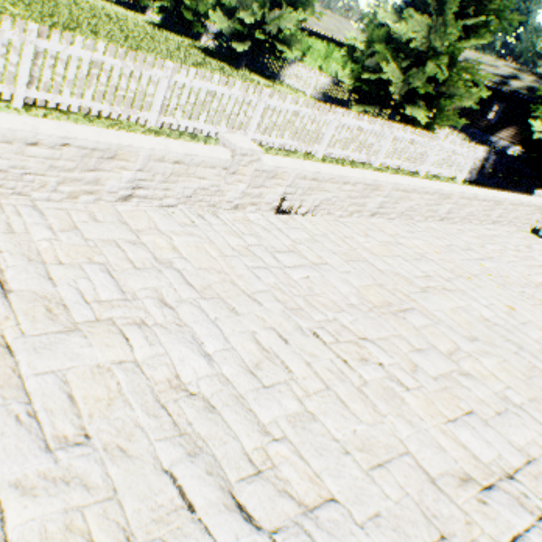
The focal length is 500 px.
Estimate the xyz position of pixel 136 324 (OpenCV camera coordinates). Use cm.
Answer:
(-109, 42, 393)

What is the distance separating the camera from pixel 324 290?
588 cm

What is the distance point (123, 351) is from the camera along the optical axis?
3612 millimetres

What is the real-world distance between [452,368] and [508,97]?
4015cm

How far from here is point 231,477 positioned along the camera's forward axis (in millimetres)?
3108

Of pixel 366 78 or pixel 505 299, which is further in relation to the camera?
pixel 366 78

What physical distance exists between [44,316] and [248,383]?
1613 mm

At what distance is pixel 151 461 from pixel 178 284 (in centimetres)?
202

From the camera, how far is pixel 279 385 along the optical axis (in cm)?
405

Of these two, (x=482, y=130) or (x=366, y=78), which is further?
(x=482, y=130)

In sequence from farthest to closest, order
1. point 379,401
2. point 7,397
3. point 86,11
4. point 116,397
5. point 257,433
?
1. point 86,11
2. point 379,401
3. point 257,433
4. point 116,397
5. point 7,397

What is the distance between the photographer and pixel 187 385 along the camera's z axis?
3.60 m

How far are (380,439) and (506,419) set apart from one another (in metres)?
1.70

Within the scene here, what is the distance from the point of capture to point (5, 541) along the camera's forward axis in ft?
7.37

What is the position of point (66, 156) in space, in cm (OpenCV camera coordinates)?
(-212, -119, 484)

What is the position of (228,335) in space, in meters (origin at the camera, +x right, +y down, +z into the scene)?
(-0.39, 0.54, 4.33)

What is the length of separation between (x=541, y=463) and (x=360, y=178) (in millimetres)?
4819

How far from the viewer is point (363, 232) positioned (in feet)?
27.5

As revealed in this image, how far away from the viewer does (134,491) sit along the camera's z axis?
2743 millimetres

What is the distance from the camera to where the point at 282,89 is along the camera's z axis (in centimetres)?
2393

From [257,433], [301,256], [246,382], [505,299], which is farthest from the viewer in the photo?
[505,299]

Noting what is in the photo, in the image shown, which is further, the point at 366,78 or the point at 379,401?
the point at 366,78

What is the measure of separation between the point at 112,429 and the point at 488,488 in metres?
2.82
